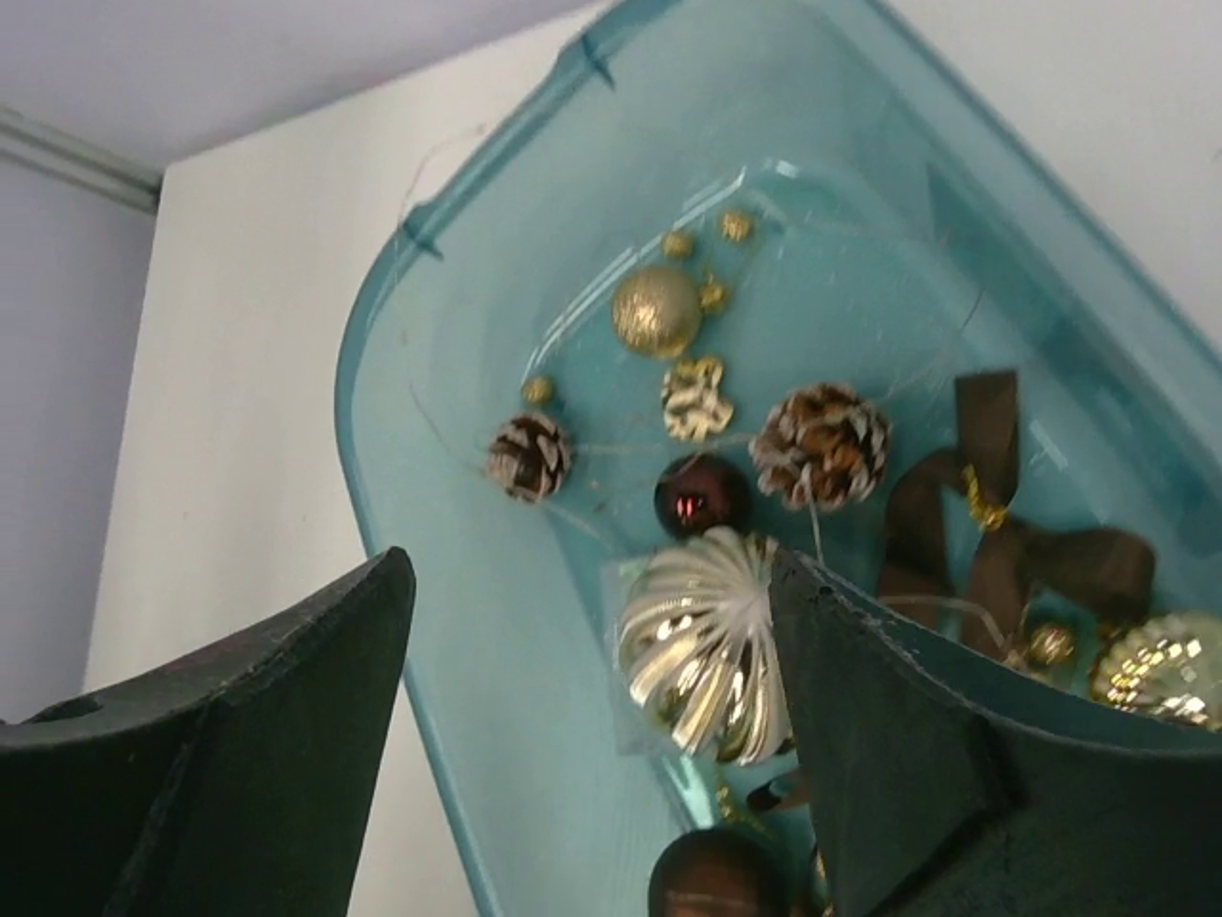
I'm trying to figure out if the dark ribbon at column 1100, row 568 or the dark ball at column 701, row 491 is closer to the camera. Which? dark ribbon
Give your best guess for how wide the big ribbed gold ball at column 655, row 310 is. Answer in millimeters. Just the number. 34
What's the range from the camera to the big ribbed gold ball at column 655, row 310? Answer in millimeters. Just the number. 295
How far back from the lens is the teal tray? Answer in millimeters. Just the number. 266
